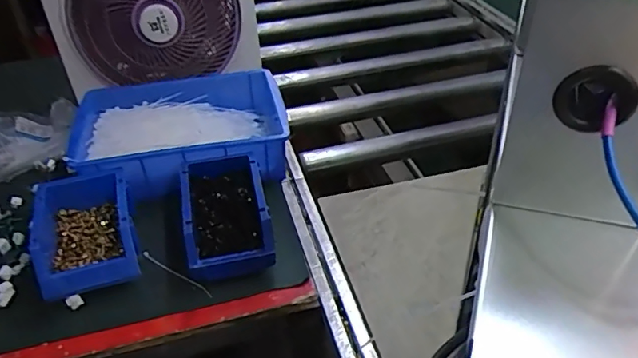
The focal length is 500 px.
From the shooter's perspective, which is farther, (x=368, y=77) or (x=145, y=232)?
(x=368, y=77)

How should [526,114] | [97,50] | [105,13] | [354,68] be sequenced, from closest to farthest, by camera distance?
[526,114] → [105,13] → [97,50] → [354,68]

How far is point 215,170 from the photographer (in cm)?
66.6

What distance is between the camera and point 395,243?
68.4 centimetres

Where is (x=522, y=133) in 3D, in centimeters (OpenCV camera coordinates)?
(9.0, -2.0, 22.3)

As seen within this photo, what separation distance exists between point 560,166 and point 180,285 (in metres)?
0.488

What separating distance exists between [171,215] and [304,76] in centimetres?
51.3

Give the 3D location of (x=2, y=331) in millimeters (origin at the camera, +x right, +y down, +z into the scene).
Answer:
(-352, 170, 558)

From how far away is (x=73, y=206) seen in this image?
656mm

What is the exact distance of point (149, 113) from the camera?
0.776 m

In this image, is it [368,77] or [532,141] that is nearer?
[532,141]

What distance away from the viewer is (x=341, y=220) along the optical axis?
0.706 meters

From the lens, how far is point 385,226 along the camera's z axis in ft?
2.304

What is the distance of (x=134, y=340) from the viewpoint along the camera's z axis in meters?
0.550

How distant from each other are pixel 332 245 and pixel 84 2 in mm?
530

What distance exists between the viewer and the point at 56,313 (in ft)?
1.875

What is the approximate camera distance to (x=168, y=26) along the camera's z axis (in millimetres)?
790

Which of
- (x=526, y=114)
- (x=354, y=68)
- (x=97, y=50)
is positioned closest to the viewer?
(x=526, y=114)

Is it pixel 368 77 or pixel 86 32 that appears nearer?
pixel 86 32

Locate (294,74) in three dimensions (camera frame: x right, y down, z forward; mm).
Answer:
(-53, -227, 1090)

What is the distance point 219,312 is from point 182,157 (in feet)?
0.706

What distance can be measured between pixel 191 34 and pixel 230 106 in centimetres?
13.0

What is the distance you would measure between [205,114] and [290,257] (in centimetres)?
30.0
